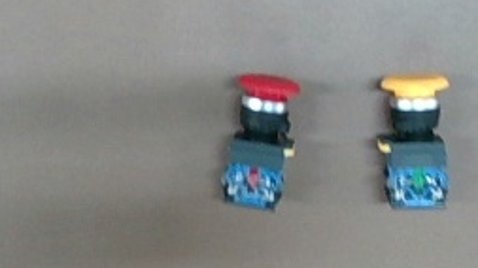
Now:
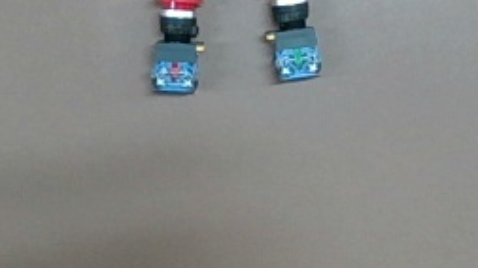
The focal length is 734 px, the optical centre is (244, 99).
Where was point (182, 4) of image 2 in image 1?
[271, 95]
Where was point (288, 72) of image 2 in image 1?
[402, 197]
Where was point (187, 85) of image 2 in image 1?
[268, 198]
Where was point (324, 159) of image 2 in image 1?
out of view
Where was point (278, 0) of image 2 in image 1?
[400, 102]
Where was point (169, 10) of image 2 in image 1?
[253, 99]
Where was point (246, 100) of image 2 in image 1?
[341, 219]
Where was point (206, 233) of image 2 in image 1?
out of view
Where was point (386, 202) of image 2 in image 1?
out of view
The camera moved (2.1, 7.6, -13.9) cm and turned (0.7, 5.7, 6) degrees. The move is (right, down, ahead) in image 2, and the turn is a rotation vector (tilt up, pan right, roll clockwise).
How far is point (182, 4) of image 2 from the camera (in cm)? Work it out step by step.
Same point in image 1: (271, 95)
Lens distortion: small
With the camera's turn undone = (271, 95) rotated by (-0.7, -5.7, -6) degrees = (198, 105)
Disparity in y = 105 - 4 = 101 px
Pixels from centre = 105 - 99 = 6 px
Depth = (focal length · move down - pixels from centre · move ahead) / disparity = (734 · 7.6 - 6 · (-13.9)) / 101 = (5578.4 - (-83.4)) / 101 = 5661.8 / 101 = 56.1 cm
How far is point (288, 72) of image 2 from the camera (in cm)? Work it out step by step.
Same point in image 1: (402, 197)
Lens distortion: small
With the camera's turn undone = (402, 197) rotated by (-0.7, -5.7, -6) degrees = (337, 191)
Disparity in y = 191 - 72 = 119 px
Pixels from centre = 191 - 99 = 92 px
Depth = (focal length · move down - pixels from centre · move ahead) / disparity = (734 · 7.6 - 92 · (-13.9)) / 119 = (5578.4 - (-1278.8)) / 119 = 6857.2 / 119 = 57.6 cm
